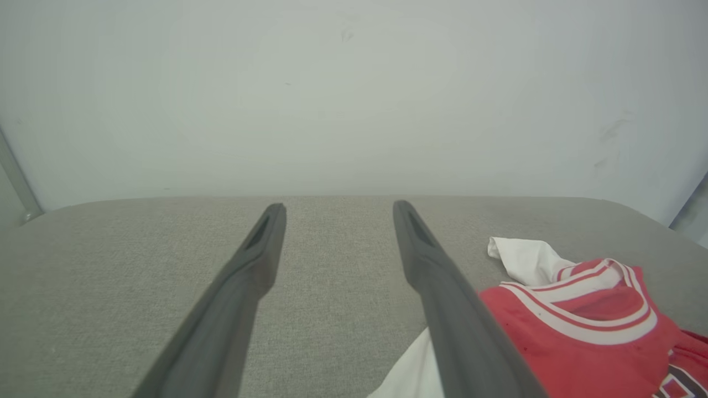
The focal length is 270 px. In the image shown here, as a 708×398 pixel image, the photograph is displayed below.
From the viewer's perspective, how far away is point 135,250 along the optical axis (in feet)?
1.001

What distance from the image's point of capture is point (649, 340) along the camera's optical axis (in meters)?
0.202

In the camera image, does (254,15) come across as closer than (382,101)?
Yes

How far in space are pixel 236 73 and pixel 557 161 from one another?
799 millimetres

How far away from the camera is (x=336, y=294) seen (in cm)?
27.0

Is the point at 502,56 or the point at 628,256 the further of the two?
the point at 502,56

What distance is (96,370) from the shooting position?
192 mm

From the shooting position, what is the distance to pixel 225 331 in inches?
2.37

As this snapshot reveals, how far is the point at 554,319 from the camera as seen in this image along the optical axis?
220mm

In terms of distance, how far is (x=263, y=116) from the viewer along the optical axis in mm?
543

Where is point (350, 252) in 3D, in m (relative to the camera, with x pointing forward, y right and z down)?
(0.327, -0.002, 0.073)

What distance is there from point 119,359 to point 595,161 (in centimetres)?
102.5

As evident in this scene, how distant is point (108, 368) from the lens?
0.634 feet

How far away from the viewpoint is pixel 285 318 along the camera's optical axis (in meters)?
0.242

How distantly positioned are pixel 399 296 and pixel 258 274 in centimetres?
22.7

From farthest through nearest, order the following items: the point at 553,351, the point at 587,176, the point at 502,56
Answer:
the point at 587,176 → the point at 502,56 → the point at 553,351

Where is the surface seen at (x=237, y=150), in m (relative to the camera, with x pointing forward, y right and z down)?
(0.566, -0.241, -0.088)

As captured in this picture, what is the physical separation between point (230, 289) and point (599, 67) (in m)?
0.868

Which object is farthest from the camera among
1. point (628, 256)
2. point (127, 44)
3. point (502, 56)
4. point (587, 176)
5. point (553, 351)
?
point (587, 176)

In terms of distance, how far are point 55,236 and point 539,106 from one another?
2.968 feet

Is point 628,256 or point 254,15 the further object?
point 254,15

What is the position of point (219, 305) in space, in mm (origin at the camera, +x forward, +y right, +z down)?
(63, -31, 27)

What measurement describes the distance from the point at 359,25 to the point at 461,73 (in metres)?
0.234
